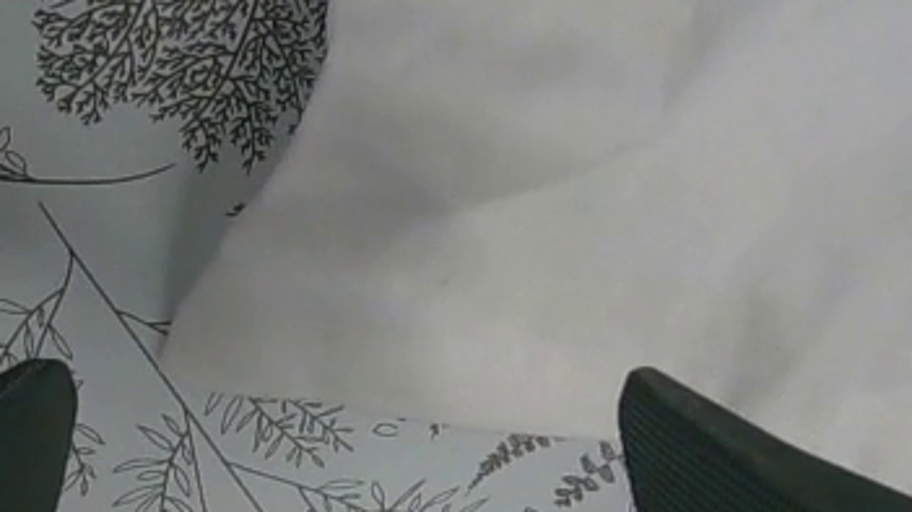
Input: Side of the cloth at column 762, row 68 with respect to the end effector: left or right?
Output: Right, that's it.
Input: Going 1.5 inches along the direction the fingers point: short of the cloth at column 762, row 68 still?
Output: yep
